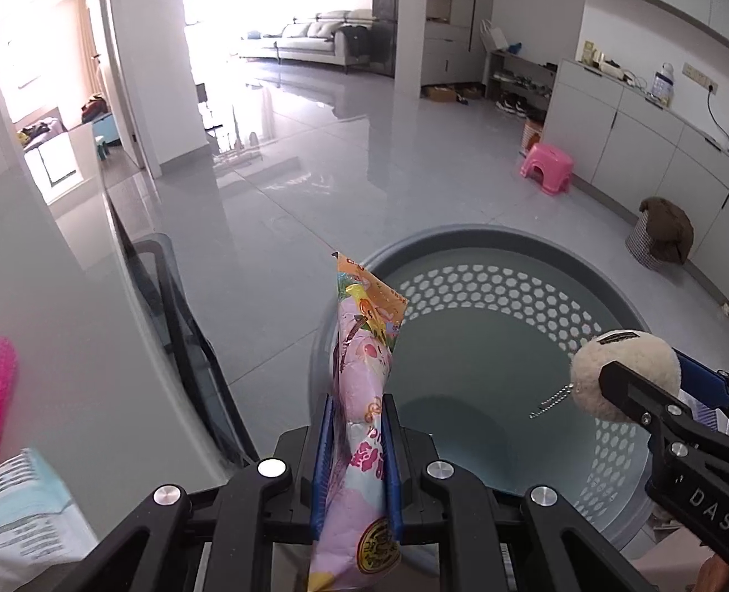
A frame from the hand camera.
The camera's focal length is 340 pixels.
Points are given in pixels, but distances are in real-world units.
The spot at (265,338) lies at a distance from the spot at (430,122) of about 225.0 cm.
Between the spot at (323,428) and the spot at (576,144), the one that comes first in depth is the spot at (323,428).
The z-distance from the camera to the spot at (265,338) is 108.4 cm.
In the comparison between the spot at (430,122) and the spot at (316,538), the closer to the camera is the spot at (316,538).
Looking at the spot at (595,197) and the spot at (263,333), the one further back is the spot at (595,197).
